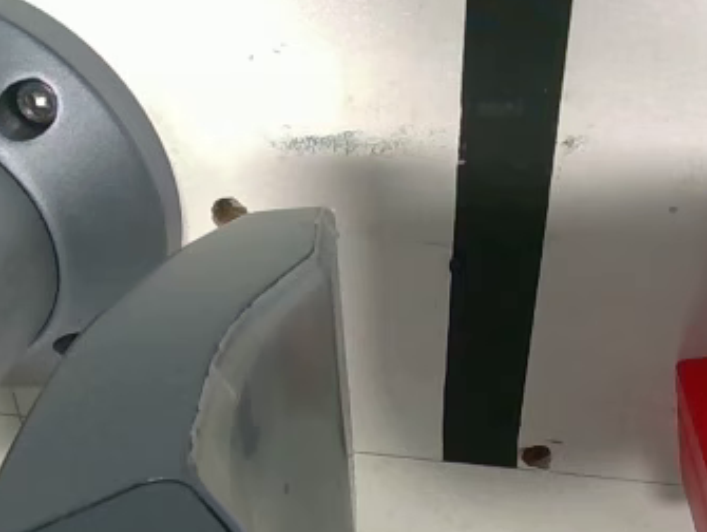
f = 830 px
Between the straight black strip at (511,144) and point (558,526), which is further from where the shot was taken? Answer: Point (558,526).
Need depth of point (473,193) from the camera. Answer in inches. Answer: 7.2 in.
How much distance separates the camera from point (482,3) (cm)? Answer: 16.1 cm.
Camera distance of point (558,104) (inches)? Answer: 6.7 in.
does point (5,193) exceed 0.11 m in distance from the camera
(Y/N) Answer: Y.
